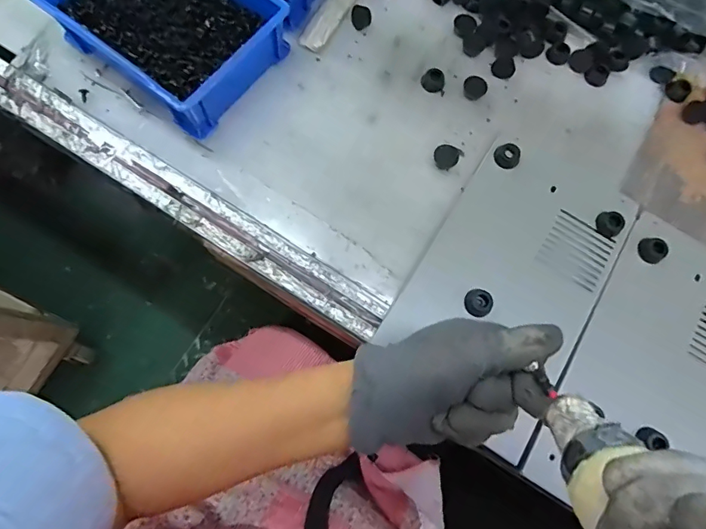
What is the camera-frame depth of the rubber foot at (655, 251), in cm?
44.8
